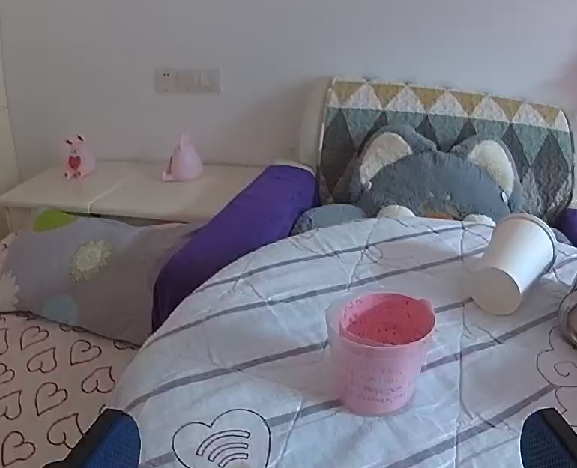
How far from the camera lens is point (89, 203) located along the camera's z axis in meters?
1.33

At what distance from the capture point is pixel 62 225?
121.7 cm

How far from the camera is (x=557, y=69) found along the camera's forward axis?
1091 mm

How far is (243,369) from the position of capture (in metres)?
0.33

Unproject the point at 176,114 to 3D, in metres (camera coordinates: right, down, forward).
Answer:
(-0.387, -0.415, 1.525)

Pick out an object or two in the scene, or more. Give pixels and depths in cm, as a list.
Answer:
- cup (512, 261): 38.0 cm

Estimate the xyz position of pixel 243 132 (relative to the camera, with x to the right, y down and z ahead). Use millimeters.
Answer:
(-147, -329, 1476)

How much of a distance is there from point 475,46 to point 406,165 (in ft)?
1.51

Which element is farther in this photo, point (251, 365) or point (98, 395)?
point (98, 395)

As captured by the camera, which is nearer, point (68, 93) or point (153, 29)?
point (153, 29)

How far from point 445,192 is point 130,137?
1154 millimetres

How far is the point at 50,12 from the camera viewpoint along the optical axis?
149.5cm

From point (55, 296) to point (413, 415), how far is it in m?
1.04

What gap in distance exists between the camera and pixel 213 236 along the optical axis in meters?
0.85

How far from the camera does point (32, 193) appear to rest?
145.3 cm

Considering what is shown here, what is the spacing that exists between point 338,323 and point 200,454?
12.1 centimetres

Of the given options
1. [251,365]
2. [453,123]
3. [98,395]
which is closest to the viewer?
[251,365]

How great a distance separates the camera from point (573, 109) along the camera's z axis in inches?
44.10
